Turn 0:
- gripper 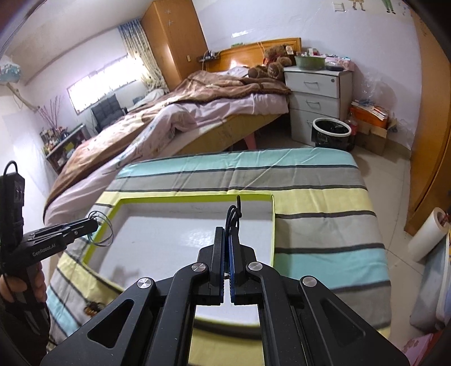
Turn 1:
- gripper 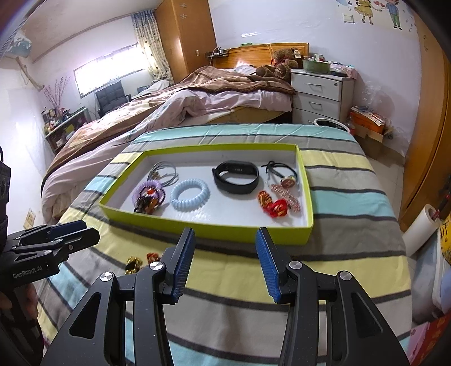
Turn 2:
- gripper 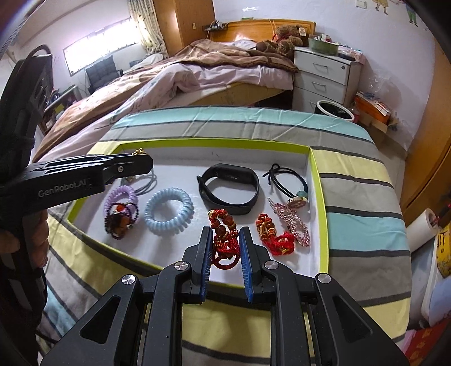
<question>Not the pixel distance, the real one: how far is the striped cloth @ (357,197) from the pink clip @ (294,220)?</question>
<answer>Approx. 3.8in</answer>
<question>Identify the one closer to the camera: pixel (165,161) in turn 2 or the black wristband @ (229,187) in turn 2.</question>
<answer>The black wristband @ (229,187) in turn 2</answer>
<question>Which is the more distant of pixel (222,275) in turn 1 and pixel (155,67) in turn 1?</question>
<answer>Pixel (155,67) in turn 1</answer>
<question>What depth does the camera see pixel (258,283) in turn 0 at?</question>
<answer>Approx. 2.8in</answer>
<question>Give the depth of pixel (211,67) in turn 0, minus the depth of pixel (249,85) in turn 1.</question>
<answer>35.7in</answer>
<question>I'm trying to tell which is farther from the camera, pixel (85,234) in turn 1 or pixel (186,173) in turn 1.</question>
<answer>Pixel (186,173) in turn 1</answer>
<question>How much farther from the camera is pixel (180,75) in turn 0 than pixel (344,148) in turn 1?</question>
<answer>65.1in</answer>
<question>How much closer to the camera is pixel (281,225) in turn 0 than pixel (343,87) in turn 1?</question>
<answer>22.1in</answer>
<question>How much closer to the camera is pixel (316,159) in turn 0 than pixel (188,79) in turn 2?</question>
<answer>15.9in</answer>
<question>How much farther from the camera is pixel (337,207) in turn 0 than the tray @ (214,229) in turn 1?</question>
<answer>1.5in</answer>
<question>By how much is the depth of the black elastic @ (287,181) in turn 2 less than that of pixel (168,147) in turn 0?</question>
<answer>23.5in</answer>
